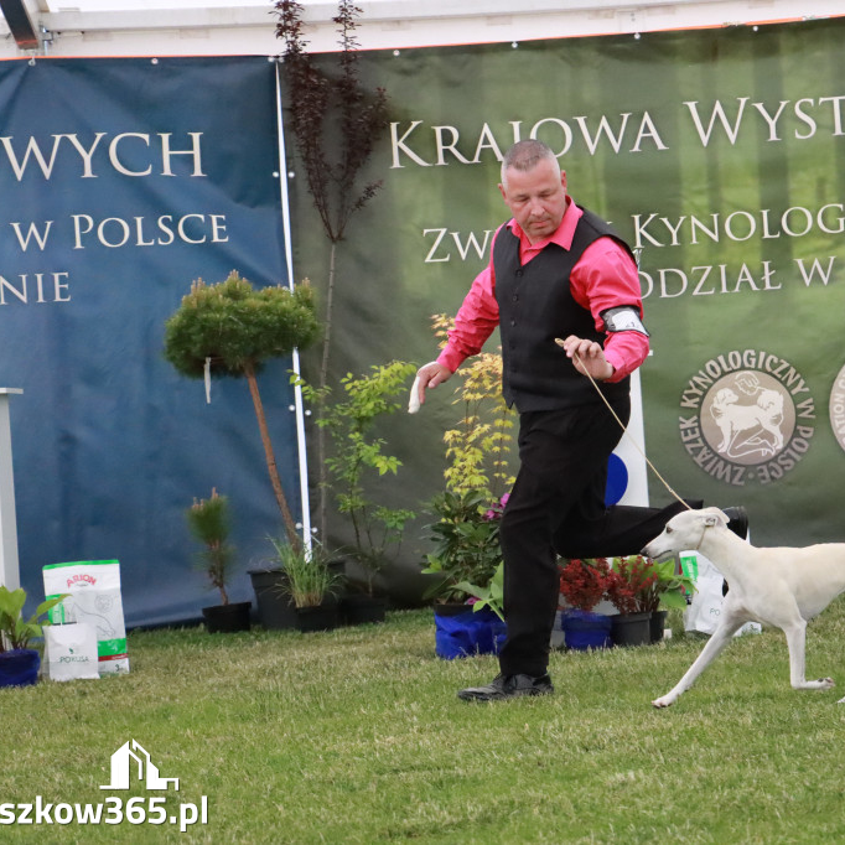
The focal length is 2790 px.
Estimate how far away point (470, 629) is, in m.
11.945
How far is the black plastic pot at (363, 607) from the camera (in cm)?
1524.2
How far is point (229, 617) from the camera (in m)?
15.367
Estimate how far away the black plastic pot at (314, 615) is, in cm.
1476.6
